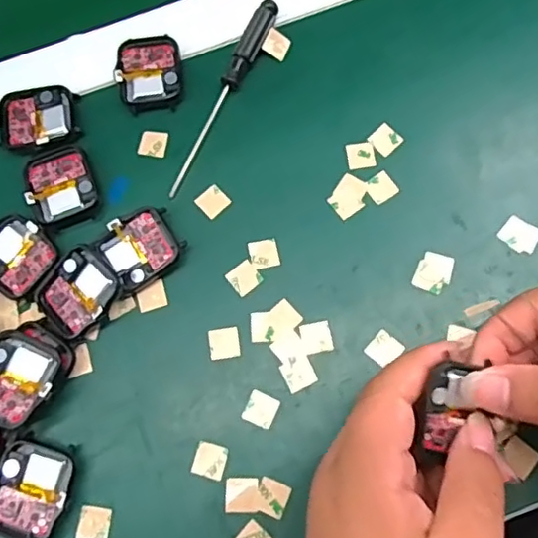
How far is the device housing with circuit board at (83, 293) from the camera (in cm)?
32.0
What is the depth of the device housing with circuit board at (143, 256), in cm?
32.9
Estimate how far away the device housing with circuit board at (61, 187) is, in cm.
34.1
